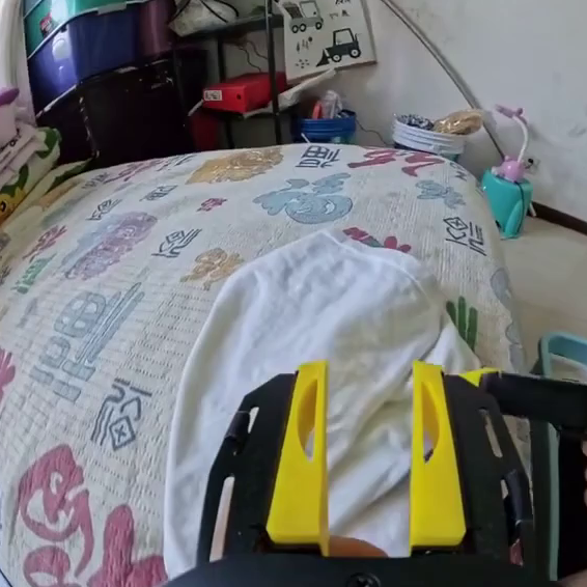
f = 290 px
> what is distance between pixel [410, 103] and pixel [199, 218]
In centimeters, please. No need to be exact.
Close to 171 cm.
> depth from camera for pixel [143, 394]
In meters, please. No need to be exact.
Close to 0.31 m.
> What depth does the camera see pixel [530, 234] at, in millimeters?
Looks like 1494 mm.
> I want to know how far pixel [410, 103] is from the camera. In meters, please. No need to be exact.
Depth: 1.58 m.
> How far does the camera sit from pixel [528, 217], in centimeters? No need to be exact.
Its depth is about 164 cm.
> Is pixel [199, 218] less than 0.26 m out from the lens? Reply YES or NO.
NO
